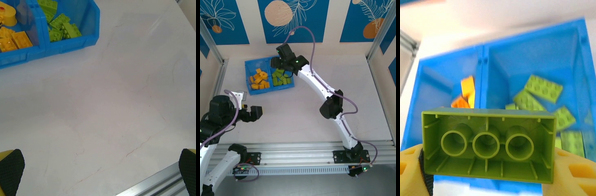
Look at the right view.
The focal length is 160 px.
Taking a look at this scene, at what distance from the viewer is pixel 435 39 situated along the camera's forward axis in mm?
508

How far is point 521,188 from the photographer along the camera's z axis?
0.772ft

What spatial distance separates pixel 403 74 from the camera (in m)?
0.577

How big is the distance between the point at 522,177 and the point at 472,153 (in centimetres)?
2.8

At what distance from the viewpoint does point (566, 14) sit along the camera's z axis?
34.2cm

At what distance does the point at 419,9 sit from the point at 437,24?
0.061m

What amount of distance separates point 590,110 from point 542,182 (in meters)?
0.167

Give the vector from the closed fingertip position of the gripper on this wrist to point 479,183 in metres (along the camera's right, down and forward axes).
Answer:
(-0.022, 0.100, 0.153)

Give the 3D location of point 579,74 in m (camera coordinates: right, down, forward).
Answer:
(0.122, -0.036, 0.252)

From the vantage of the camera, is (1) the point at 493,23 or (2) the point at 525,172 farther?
(1) the point at 493,23

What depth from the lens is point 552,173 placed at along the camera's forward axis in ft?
0.235

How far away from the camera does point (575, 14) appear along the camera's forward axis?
34.1cm

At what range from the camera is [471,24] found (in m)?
0.428

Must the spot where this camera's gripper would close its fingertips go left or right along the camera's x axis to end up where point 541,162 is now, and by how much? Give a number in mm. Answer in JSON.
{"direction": "right", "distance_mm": 26}

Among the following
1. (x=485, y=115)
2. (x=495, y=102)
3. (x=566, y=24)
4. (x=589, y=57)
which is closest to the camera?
(x=485, y=115)

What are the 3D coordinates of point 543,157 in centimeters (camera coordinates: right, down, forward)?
(2.2, 2.9, 8.0)

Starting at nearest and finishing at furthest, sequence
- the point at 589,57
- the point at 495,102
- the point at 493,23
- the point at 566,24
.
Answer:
the point at 589,57 < the point at 566,24 < the point at 495,102 < the point at 493,23

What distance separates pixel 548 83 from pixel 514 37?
11.0 centimetres

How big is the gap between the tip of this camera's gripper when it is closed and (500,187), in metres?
0.184

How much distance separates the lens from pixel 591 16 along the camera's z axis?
33.9 cm

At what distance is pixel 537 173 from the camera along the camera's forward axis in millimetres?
68

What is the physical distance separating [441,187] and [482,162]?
2.2 cm

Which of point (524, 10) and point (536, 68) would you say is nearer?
point (536, 68)

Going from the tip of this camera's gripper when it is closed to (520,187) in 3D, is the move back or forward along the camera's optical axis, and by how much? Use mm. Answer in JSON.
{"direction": "forward", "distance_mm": 143}

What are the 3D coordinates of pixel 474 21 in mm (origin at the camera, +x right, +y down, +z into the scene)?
(-63, -200, 416)

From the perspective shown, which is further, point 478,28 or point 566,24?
point 478,28

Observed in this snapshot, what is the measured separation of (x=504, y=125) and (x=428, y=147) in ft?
0.131
